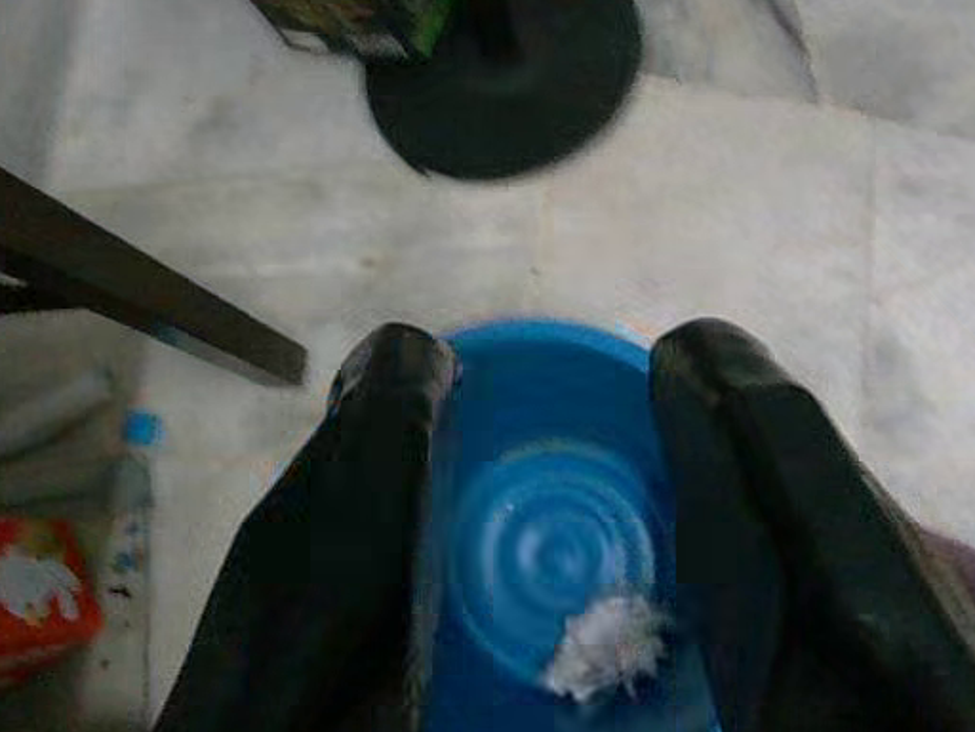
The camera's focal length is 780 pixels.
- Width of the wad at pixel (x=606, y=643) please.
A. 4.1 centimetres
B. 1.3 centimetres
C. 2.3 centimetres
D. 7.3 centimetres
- D
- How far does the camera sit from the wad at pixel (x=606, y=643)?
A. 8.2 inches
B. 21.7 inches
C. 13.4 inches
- B
